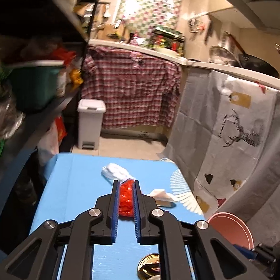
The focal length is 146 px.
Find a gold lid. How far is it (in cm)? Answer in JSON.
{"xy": [146, 272], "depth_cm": 21.1}
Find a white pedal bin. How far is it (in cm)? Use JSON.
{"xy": [90, 123], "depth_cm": 98.2}
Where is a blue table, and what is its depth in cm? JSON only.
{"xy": [79, 183], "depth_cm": 40.2}
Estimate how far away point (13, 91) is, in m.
0.321
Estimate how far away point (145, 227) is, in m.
0.068
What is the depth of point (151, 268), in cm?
21.1
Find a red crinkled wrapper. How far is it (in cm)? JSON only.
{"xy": [126, 199], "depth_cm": 32.2}
